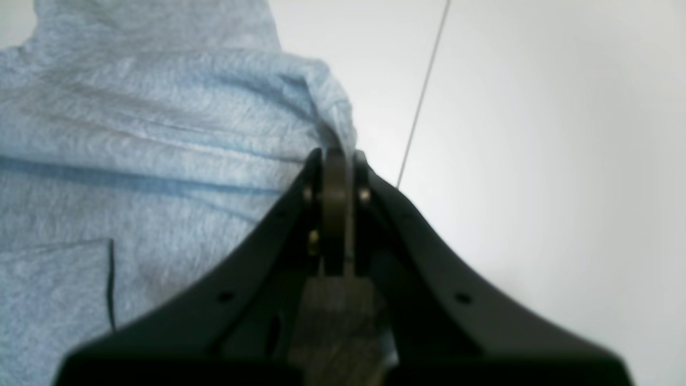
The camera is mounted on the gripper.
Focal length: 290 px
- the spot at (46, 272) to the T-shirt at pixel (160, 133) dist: 101 mm
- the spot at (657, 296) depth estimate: 156 mm
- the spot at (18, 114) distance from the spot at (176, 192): 100 mm
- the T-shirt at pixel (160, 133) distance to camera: 152 mm
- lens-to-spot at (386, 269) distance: 84 mm
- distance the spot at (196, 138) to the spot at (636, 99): 247 mm
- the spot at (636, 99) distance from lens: 167 mm
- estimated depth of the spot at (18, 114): 156 mm
